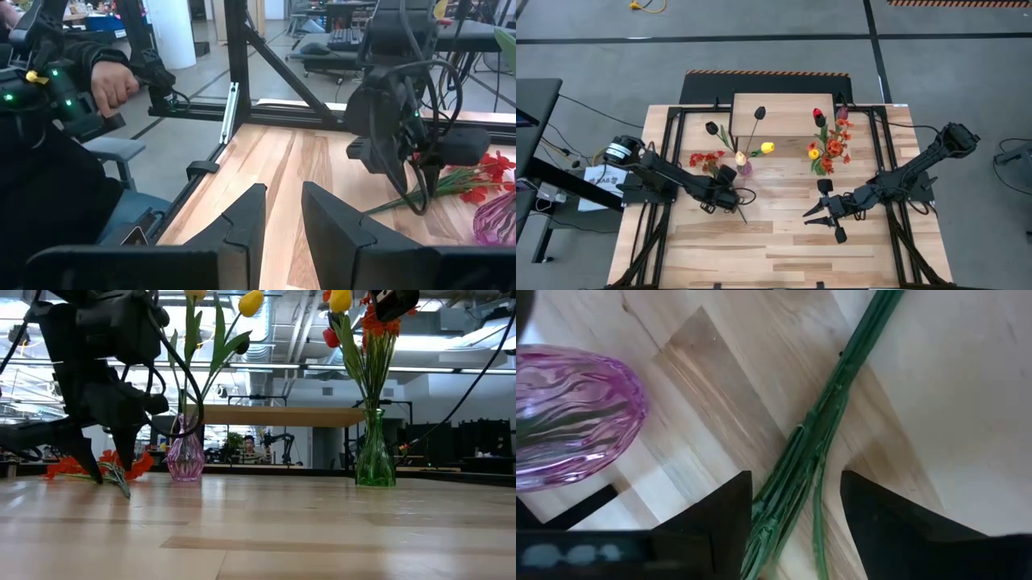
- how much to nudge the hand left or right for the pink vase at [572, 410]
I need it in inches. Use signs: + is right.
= -3.4
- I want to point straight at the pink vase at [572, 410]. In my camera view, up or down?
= up
